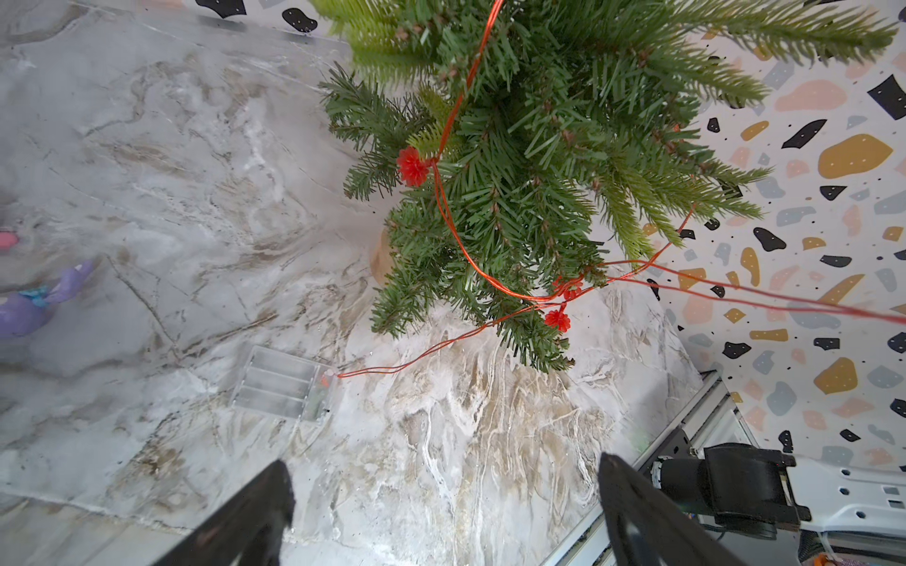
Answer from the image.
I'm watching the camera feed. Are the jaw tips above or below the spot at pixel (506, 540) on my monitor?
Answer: above
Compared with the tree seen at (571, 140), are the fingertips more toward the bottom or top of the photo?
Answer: bottom
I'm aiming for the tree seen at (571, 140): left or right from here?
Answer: right
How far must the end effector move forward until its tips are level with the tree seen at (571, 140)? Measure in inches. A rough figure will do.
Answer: 4in
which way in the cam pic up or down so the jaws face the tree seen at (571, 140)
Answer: up
